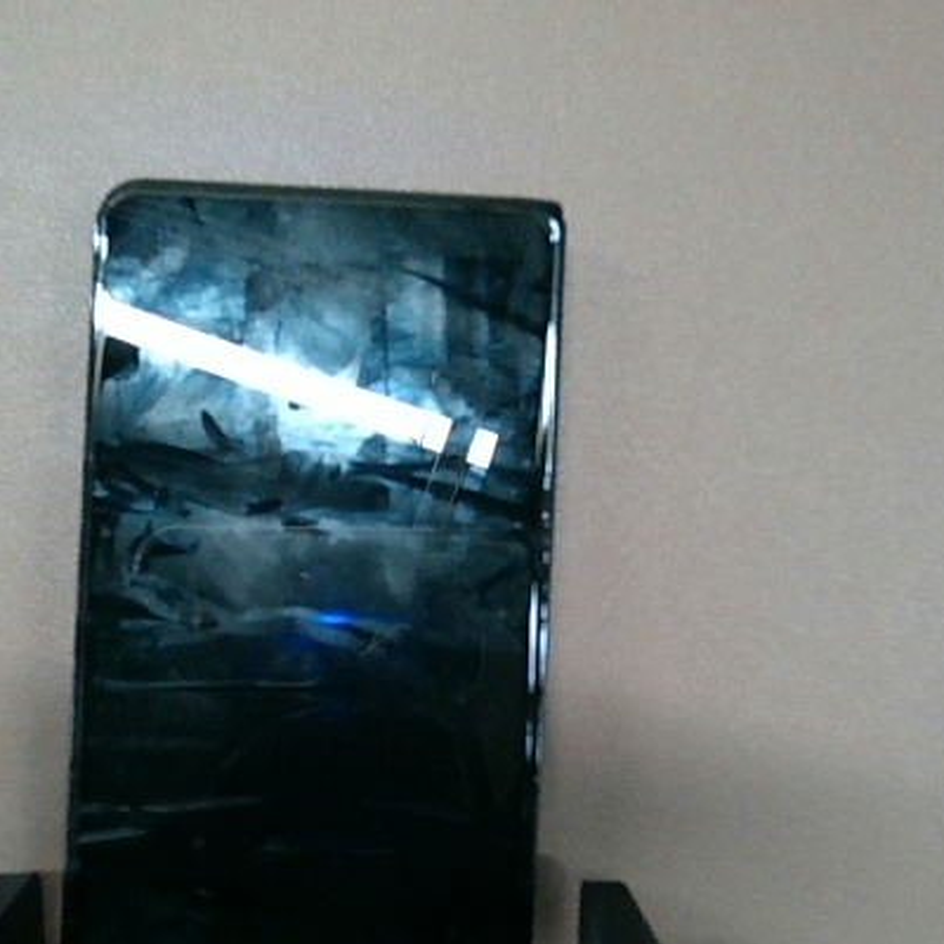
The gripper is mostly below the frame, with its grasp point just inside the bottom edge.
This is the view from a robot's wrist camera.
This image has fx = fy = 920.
How far is the slim black phone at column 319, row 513 from the end effector fingertips?
Answer:
7.3 cm.
